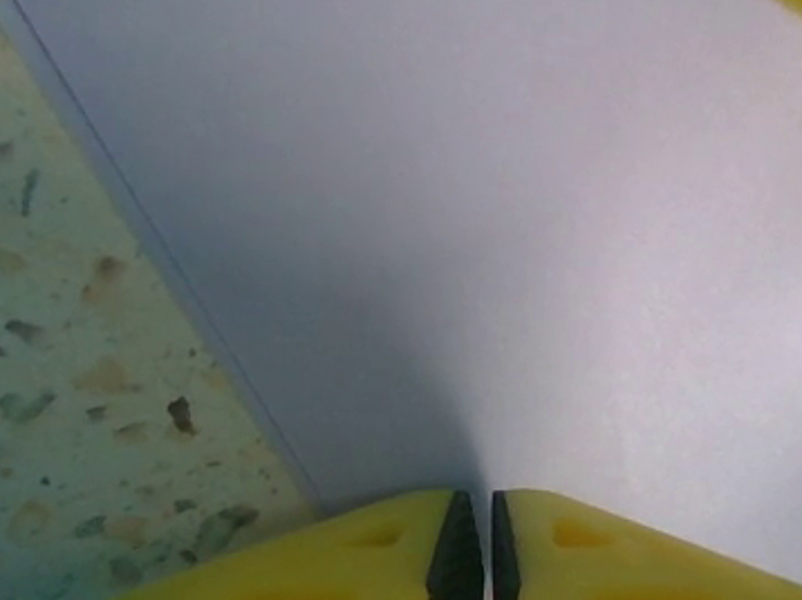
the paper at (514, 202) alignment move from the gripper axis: 0.4 cm to the right / 3.3 cm up.
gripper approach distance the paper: 1.3 cm.
